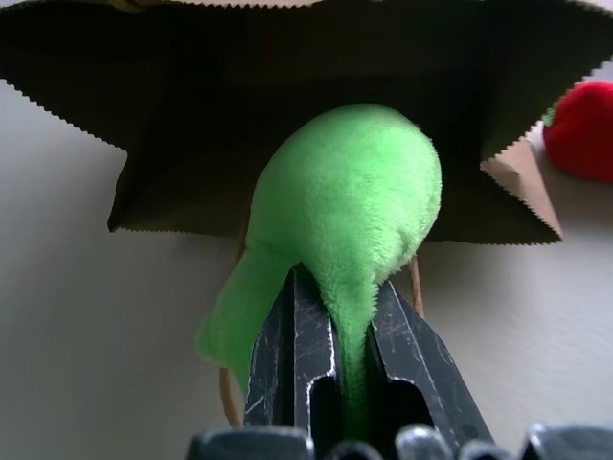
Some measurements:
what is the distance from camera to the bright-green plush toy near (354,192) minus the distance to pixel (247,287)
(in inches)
roughly -1.0 inches
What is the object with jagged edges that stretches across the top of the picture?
It is an open brown paper bag.
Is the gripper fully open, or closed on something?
Closed on something
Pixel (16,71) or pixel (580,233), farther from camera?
pixel (580,233)
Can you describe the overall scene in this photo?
A dark gripper holds a fuzzy, bright-green plush item in front of an open brown paper bag with zigzag edges. The bag lies on a pale surface, and part of a red object is visible at the right edge.
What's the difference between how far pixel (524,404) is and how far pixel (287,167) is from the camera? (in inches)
roughly 1.6 inches
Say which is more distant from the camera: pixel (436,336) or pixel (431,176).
pixel (431,176)
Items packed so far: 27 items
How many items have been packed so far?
So far, 27 items have been packed.
